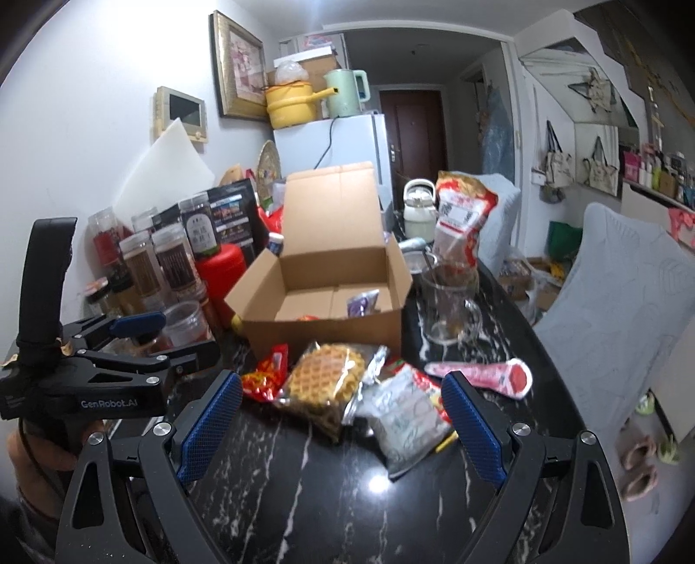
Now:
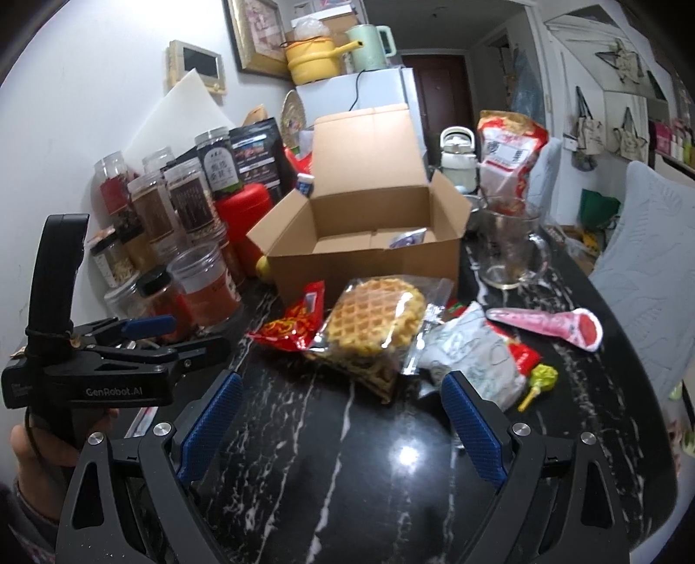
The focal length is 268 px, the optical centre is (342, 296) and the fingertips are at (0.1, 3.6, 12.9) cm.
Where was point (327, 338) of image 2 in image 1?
[289, 393]
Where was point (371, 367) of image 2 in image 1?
[323, 415]
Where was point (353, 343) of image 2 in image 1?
[308, 399]
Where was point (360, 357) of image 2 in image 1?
[314, 408]
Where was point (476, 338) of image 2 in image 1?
[402, 396]
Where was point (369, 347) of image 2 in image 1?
[318, 402]
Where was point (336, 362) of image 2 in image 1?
[297, 410]
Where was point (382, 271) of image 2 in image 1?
[335, 336]
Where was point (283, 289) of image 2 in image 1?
[255, 344]
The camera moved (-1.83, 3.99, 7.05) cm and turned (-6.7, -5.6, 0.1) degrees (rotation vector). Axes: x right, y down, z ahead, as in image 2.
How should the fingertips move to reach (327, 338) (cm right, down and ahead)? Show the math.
Match in image 1: (289, 393)
Lens distortion: too large to triangulate
Depth ≈ 24.3 cm
Right of the camera = (x - centre x) * depth / focal length = (327 - 342) * 24.3 / 268 = -1.4 cm
Down from the camera = (y - centre y) * depth / focal length = (338 - 296) * 24.3 / 268 = 3.8 cm
Offset = (right, down, depth) - fingertips = (-1.4, 3.8, 24.3) - (0.1, 3.6, 12.9) = (-1.5, 0.2, 11.4) cm
Is that point where the fingertips would close? no
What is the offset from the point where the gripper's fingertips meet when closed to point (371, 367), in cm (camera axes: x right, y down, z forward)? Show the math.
Match in image 1: (323, 415)
Lens distortion: too large to triangulate
Depth ≈ 23.3 cm
Right of the camera ≈ 2.6 cm
Down from the camera ≈ 6.4 cm
Offset = (right, down, depth) - fingertips = (2.6, 6.4, 23.3) - (0.1, 3.6, 12.9) = (2.5, 2.8, 10.4) cm
Is that point where the fingertips would close? no
